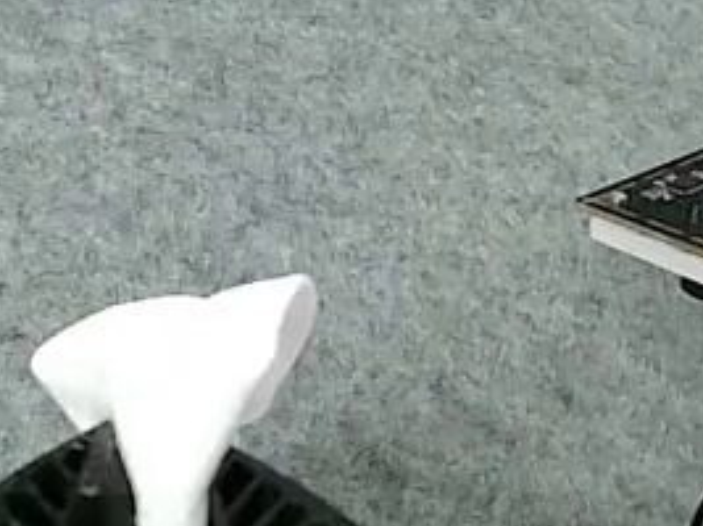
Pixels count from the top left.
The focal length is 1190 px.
> Report the depth value at the surface at [662, 211].
That's 219mm.
> The surface at [514, 95] is how far from the camera?
It's about 368mm away.
> What's the depth of the surface at [314, 419] in this frame?
305mm from the camera.
> I need to know which is nearer the camera, the surface at [380, 253] or the surface at [222, 430].
Looks like the surface at [222, 430].
> depth from camera for the surface at [649, 469]
About 327mm.
> From the camera, how far is the surface at [614, 395]?
The camera is 333mm from the surface at [614, 395].
